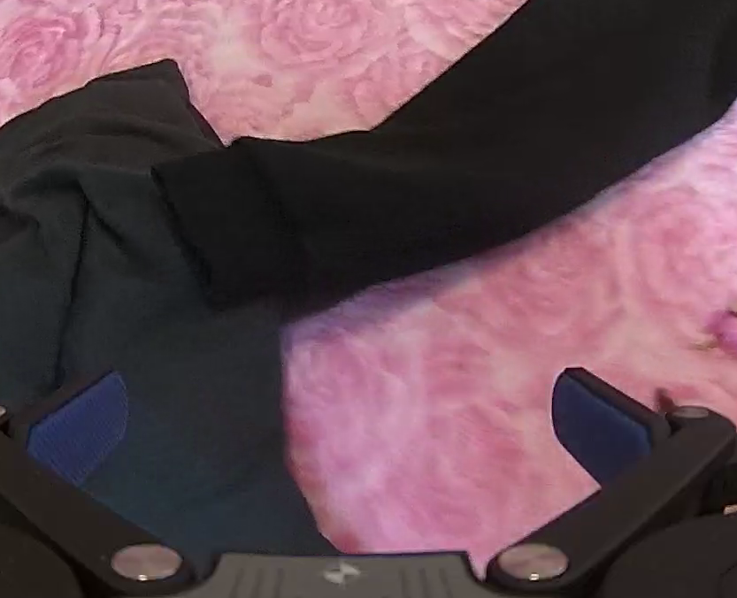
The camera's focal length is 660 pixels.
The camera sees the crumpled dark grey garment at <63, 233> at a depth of 12.6 inches.
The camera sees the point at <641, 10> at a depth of 16.9 inches.
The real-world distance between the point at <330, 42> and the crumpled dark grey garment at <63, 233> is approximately 10.8 inches.
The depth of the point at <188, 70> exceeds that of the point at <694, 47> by 3.5 inches.
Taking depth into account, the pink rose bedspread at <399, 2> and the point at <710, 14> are 9.9 inches apart.
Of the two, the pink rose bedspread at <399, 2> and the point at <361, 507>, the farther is the pink rose bedspread at <399, 2>.
